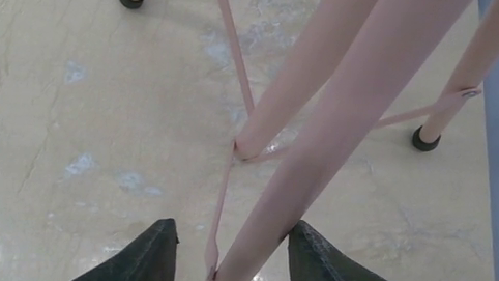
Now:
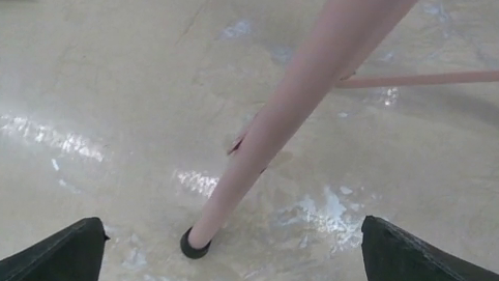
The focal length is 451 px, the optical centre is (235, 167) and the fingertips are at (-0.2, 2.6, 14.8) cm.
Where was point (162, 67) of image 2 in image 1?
[7, 218]
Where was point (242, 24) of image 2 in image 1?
[85, 158]
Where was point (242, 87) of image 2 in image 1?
[96, 221]
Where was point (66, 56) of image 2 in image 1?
out of view
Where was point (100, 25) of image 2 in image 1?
out of view
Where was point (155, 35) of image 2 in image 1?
out of view
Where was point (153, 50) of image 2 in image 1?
out of view
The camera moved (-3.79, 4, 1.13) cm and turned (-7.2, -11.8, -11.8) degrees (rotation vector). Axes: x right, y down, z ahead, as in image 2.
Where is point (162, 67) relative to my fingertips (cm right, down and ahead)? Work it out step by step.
In image 1: (7, 218)
Lens distortion: small
Corrected for the turn = (7, 218) rotated by (7.2, 11.8, 11.8) degrees = (114, 125)
Shift in y = 125 - 67 = 58 px
Pixels from centre = 125 - 167 = -42 px
Depth = (focal length × move down - pixels from centre × move ahead) / shift = (451 × 4 - (-42) × 1.13) / 58 = (1804 - (-47.46)) / 58 = 1851.46 / 58 = 31.9 cm
Right of the camera = (x - centre x) × depth / focal length = (162 - 235) × 31.9 / 451 = -5.2 cm
Down from the camera = (y - centre y) × depth / focal length = (67 - 167) × 31.9 / 451 = -7.1 cm
From the fingertips = (right, down, depth) - fingertips = (-5.2, -7.1, 31.9) - (-0.2, 2.6, 14.8) = (-5.0, -9.7, 17.1) cm
Between the fingers? no
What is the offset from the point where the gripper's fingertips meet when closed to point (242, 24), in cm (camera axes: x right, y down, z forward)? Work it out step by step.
In image 1: (85, 158)
Lens distortion: small
Corrected for the turn = (85, 158) rotated by (7.2, 11.8, 11.8) degrees = (191, 82)
Shift in y = 82 - 24 = 58 px
Pixels from centre = 82 - 167 = -85 px
Depth = (focal length × move down - pixels from centre × move ahead) / shift = (451 × 4 - (-85) × 1.13) / 58 = (1804 - (-96.05)) / 58 = 1900.05 / 58 = 32.8 cm
Right of the camera = (x - centre x) × depth / focal length = (242 - 235) × 32.8 / 451 = 0.5 cm
Down from the camera = (y - centre y) × depth / focal length = (24 - 167) × 32.8 / 451 = -10.4 cm
From the fingertips = (right, down, depth) - fingertips = (0.5, -10.4, 32.8) - (-0.2, 2.6, 14.8) = (0.7, -13.0, 18.0) cm
Between the fingers? no
